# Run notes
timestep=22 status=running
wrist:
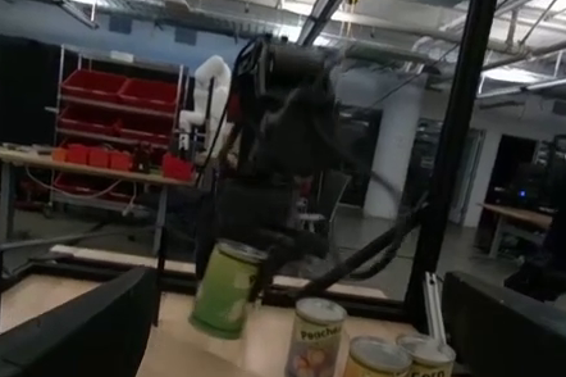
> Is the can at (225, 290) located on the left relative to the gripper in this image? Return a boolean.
true
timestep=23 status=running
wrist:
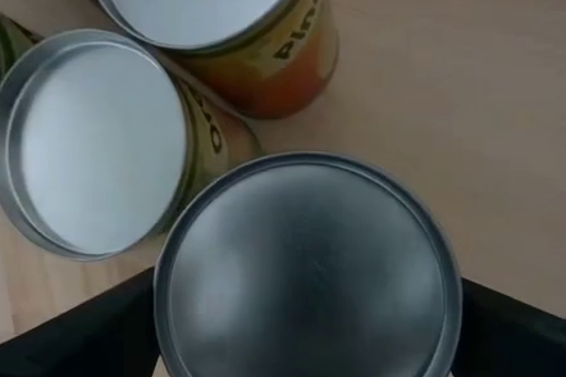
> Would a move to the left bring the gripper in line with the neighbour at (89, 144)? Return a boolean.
true
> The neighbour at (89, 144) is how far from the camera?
It's about 0.117 m away.
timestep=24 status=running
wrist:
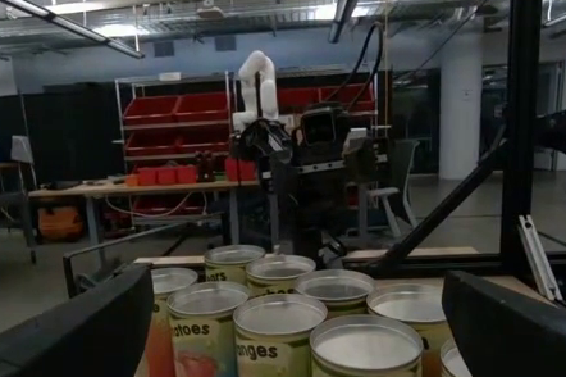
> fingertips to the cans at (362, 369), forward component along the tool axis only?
Around 0.085 m to go.
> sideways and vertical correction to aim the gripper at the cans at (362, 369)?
0.039 m right and 0.095 m down, then it's aligned.
